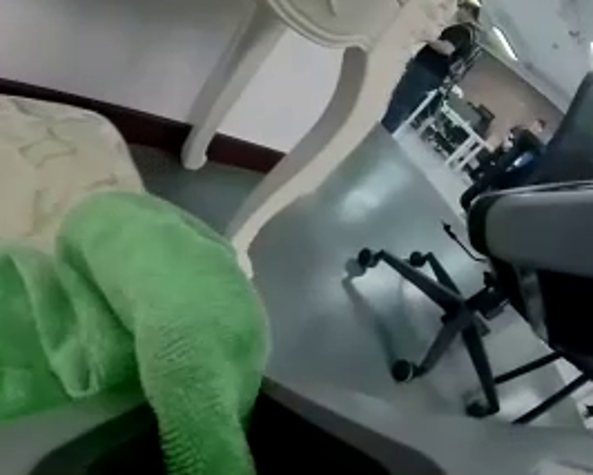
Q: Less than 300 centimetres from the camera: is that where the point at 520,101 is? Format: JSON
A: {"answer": false}
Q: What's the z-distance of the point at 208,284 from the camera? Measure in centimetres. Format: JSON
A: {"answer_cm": 9.6}
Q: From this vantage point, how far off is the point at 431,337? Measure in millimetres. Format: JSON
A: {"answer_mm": 1193}
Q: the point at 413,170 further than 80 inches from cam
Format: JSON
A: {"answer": true}
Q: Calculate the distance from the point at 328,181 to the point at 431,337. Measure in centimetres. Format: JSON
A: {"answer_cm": 74.5}
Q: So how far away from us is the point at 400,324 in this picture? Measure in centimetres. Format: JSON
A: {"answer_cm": 112.0}
